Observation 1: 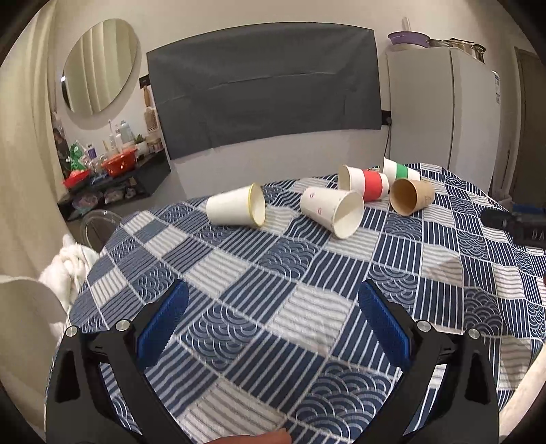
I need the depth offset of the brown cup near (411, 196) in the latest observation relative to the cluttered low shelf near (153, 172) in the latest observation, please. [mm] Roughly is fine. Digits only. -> -489
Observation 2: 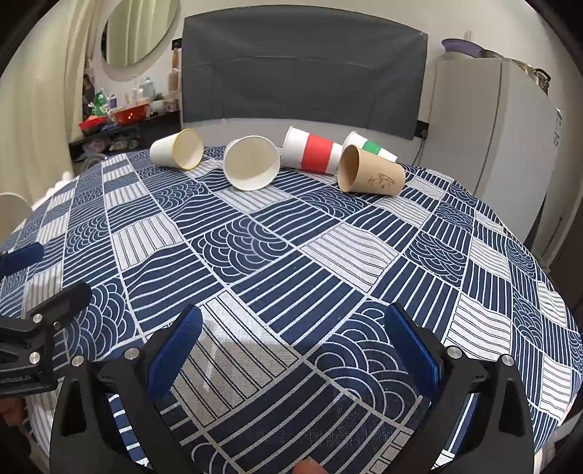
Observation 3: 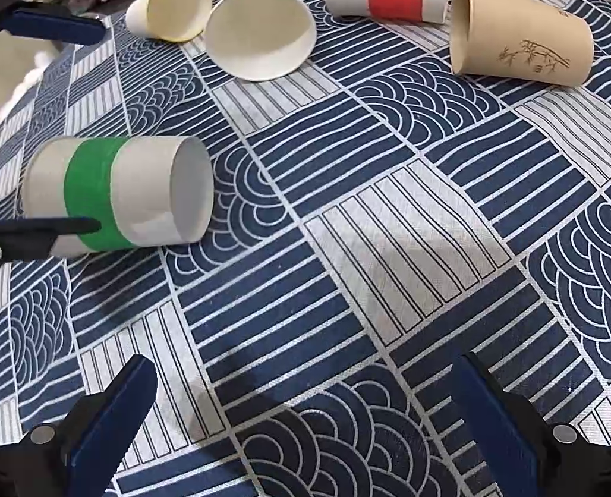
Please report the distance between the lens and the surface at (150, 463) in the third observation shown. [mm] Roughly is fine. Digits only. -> 140
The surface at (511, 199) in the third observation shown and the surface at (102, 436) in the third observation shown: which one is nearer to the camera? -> surface at (102, 436) in the third observation shown
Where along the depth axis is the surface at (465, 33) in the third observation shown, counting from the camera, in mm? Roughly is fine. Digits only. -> 201
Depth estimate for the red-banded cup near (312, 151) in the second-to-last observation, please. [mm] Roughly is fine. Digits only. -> 327
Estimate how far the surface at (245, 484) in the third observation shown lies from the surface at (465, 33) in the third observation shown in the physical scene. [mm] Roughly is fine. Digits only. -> 289
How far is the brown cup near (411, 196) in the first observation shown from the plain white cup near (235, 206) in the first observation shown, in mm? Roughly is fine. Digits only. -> 322
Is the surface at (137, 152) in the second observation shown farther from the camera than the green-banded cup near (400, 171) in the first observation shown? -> Yes.
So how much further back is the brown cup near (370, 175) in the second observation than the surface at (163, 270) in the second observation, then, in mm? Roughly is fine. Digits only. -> 107
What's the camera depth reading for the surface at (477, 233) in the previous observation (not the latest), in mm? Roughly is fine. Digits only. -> 258
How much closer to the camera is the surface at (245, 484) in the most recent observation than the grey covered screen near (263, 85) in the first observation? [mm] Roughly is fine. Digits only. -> 699
